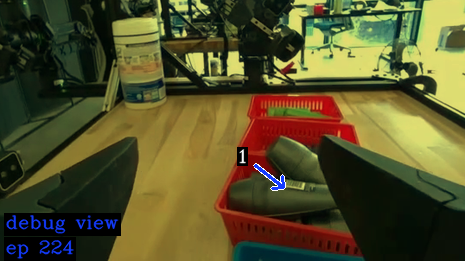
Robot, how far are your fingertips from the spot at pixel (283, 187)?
0.183 meters.

